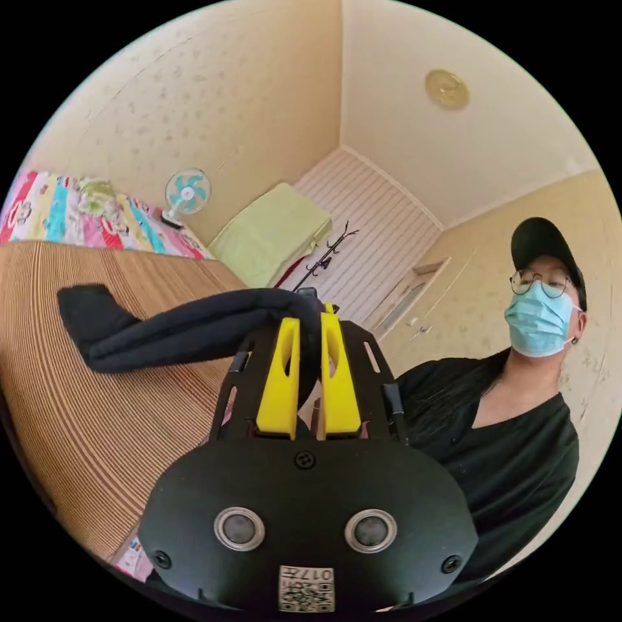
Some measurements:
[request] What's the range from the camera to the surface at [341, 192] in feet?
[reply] 7.4 feet
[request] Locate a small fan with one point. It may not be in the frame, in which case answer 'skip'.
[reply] [186, 193]
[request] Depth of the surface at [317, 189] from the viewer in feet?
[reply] 7.3 feet
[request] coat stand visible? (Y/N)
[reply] Y
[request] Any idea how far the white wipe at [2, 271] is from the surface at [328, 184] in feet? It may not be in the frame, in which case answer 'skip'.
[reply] skip
